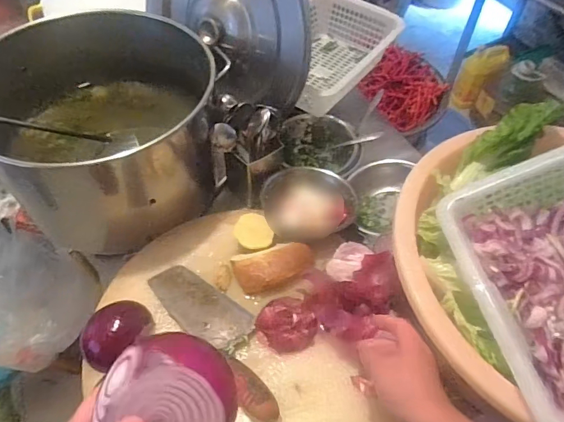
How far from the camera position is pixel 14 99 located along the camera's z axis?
65.2 cm

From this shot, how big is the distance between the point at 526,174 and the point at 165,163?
1.496 ft

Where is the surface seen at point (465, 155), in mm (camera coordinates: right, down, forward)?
(241, -73, 566)

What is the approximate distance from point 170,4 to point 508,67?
1.534 m

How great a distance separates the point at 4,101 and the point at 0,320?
55.0 centimetres

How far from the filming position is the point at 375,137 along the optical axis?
753 millimetres

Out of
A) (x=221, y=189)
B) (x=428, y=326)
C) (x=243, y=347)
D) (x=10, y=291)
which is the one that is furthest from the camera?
(x=10, y=291)

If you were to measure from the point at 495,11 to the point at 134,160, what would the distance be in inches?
79.08

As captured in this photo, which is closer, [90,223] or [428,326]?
[428,326]

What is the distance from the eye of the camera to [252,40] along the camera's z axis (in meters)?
0.656

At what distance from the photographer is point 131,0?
3.342 feet

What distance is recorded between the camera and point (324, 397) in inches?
20.13

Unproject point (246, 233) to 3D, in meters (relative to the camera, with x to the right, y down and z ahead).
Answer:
(-0.052, 0.033, 0.618)

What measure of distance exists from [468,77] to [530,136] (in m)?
1.510

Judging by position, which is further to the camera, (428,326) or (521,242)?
(521,242)

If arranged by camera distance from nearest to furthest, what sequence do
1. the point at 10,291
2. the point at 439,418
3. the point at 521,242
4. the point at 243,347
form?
the point at 439,418
the point at 521,242
the point at 243,347
the point at 10,291

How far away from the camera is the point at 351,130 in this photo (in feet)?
2.504

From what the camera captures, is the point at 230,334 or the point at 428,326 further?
the point at 230,334

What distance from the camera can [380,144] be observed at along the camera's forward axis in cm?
77.2

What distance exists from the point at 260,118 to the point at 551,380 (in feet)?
1.587

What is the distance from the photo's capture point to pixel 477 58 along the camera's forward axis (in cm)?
186.0

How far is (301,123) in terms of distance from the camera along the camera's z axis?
797mm

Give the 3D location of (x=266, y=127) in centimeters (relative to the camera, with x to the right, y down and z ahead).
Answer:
(-2.4, -12.6, 64.4)
